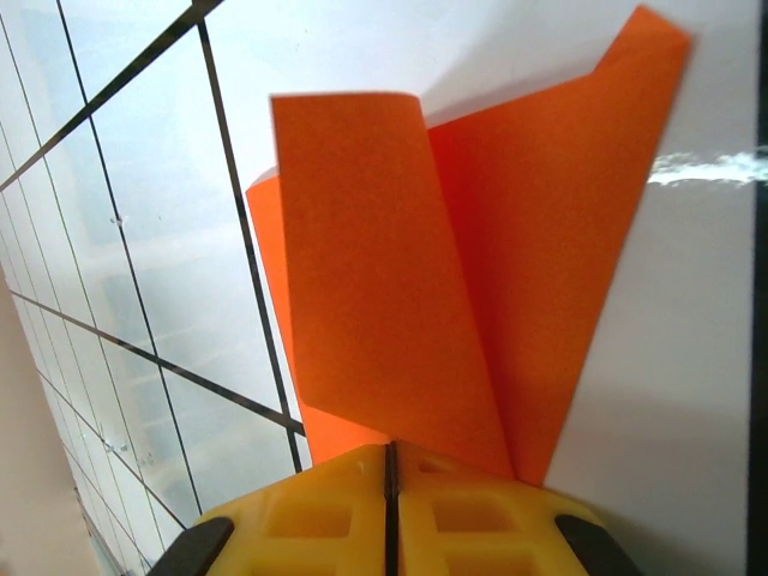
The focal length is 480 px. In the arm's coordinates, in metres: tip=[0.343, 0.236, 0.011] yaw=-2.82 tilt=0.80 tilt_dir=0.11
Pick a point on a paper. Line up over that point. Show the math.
Paper: pixel (451, 251)
Spot straight below the gripper: (401, 462)
Offset right in the image ≈ 0.015 m
Offset up in the image ≈ 0.046 m
Image right, in the arm's axes = (cos(yaw), sin(yaw)) = (cos(-2.82), sin(-2.82)) = (-0.949, -0.316)
Image up, in the arm's axes = (-sin(yaw), cos(yaw)) = (0.316, -0.949)
Move = offset right × image right + offset up × image up = 0.015 × (-0.949, -0.316) + 0.046 × (0.316, -0.949) = (0.000, -0.048) m
New position = tip + move = (0.343, 0.236) + (0.000, -0.048) = (0.343, 0.188) m
Distance to move = √(0.000² + (-0.048)²) = 0.048 m
Lined up to begin with (within 0.02 m)? 0.048 ≥ 0.02, so no
